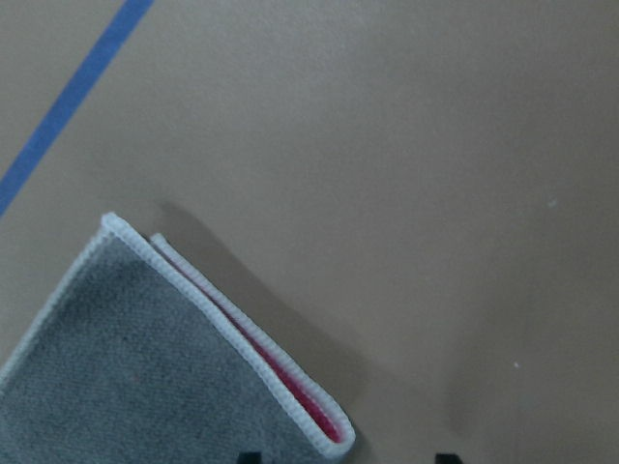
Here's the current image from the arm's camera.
From the lens, the spot at pixel (116,349) is about 182 millimetres away.
The distance between the lens and the spot at pixel (363,102) is 159 millimetres.
The vector from the spot at pixel (410,374) to the spot at pixel (339,123) has a length of 95 millimetres.
The z-distance from the camera to the spot at pixel (21,432) is 193 millimetres.
The segment joining the spot at pixel (363,102) and the spot at pixel (21,432) has a length of 200 millimetres.
The estimated distance from the spot at pixel (116,349) to the spot at pixel (232,57) is 125 millimetres.
Along the camera's viewing axis, the spot at pixel (386,176) is 159 millimetres out.
